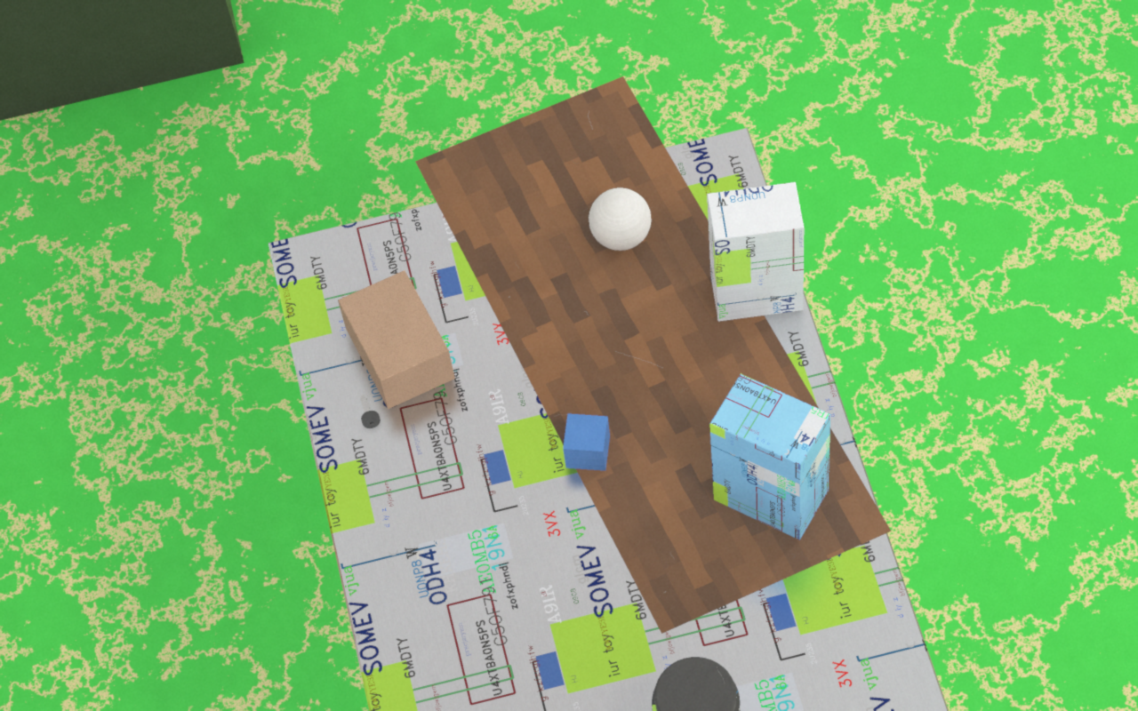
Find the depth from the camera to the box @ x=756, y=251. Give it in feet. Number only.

8.5

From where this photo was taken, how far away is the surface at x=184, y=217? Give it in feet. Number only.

12.5

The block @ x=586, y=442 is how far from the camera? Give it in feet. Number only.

8.5

